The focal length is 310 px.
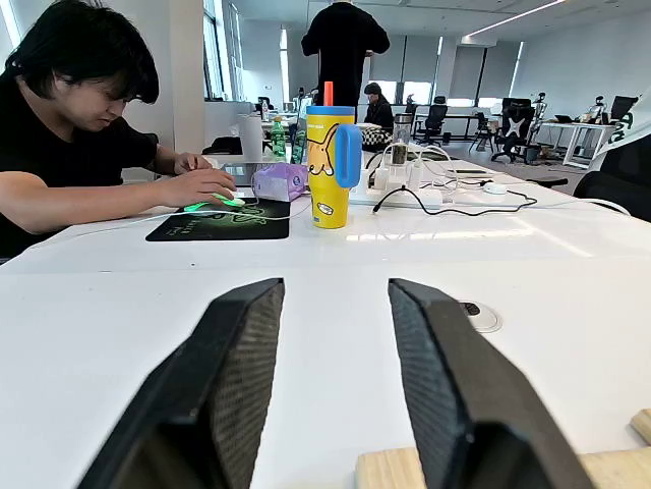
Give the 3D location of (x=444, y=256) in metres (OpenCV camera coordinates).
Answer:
(0.178, -0.016, 0.488)

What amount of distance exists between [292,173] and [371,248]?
0.341m

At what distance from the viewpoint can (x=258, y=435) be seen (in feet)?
0.250

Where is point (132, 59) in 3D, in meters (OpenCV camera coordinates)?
(-0.404, -0.419, 0.624)

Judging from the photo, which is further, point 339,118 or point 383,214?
point 383,214

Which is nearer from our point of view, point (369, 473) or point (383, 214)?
point (369, 473)

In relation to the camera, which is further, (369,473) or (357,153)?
(357,153)

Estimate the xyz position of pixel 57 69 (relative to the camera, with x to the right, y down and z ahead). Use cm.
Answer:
(-51.2, -36.7, 56.6)

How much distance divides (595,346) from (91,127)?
94.4cm

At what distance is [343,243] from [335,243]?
0.55 inches

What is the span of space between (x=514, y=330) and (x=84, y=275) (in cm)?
52.9

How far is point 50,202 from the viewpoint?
0.550 metres

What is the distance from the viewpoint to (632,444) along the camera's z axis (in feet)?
0.692

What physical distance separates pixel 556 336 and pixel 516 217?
0.426m

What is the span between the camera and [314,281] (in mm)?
410

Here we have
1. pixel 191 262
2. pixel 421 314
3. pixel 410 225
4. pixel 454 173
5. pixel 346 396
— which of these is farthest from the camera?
pixel 454 173

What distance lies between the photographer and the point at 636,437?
21.5 centimetres

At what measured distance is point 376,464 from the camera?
0.178 meters

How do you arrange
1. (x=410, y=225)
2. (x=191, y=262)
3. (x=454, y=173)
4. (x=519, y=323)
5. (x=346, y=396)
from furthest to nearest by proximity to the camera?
1. (x=454, y=173)
2. (x=410, y=225)
3. (x=191, y=262)
4. (x=519, y=323)
5. (x=346, y=396)

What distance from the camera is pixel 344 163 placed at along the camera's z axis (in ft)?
1.711

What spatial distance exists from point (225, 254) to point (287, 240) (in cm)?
10.7

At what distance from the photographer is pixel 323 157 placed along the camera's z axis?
1.753ft

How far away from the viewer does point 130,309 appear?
0.345 m
